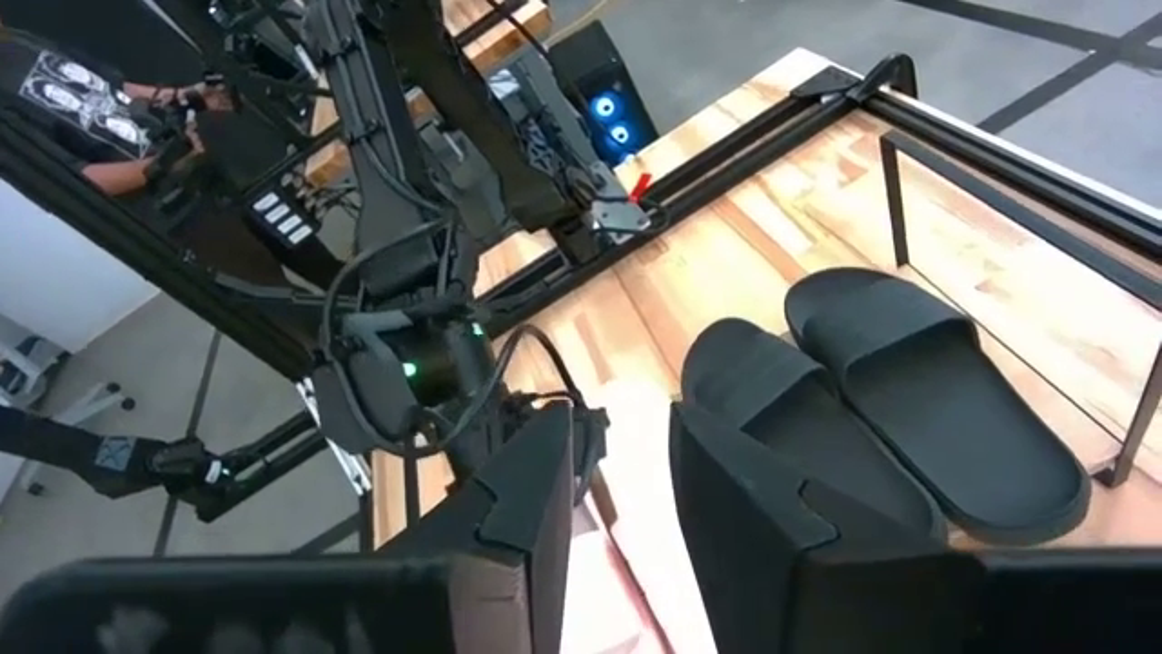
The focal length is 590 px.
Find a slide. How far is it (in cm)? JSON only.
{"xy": [926, 389], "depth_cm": 38.4}
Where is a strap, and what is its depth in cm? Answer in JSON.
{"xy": [890, 311], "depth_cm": 40.1}
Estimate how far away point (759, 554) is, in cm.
6.7
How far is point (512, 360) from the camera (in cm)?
71.6
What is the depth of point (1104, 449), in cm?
37.9
